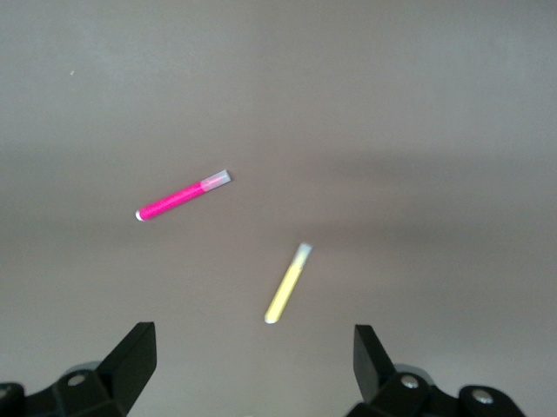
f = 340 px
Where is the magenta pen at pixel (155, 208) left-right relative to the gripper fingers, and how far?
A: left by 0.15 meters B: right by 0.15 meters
A
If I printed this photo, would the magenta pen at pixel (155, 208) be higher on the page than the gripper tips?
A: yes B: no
A
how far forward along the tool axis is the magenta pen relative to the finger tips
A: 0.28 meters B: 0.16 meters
A
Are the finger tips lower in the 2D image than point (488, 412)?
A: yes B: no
B
